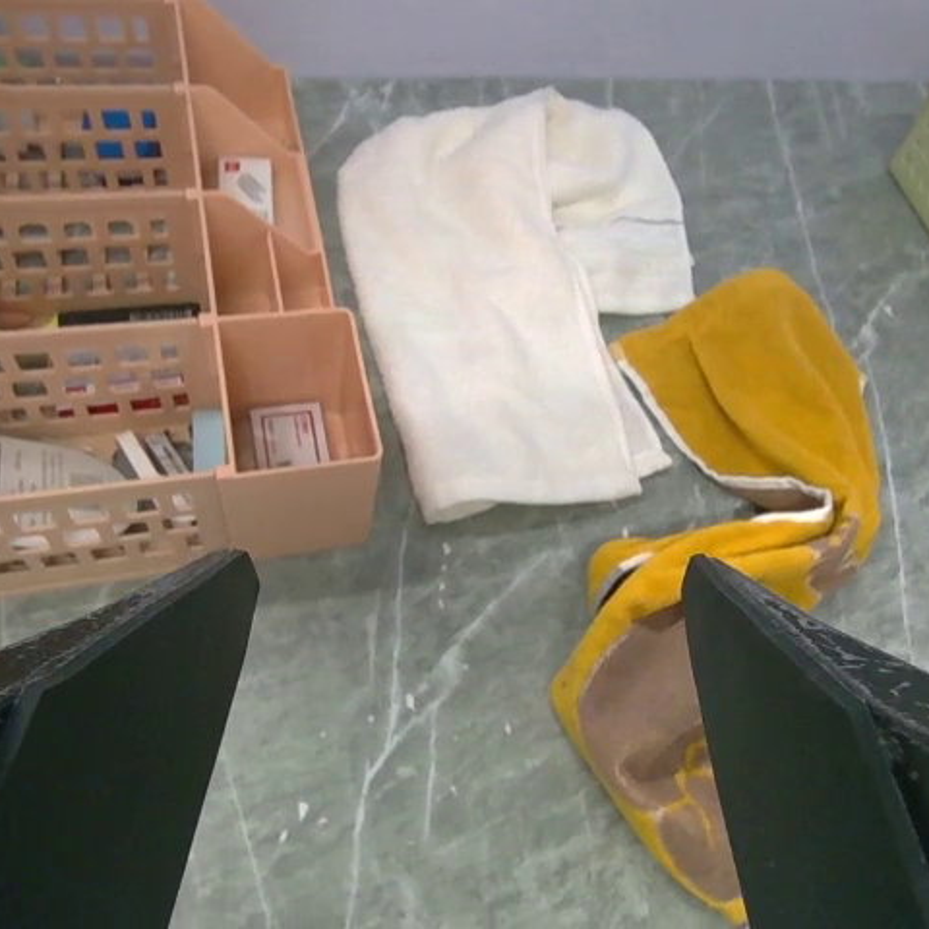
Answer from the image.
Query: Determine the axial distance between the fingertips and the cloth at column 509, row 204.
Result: 379 mm along the approach axis.
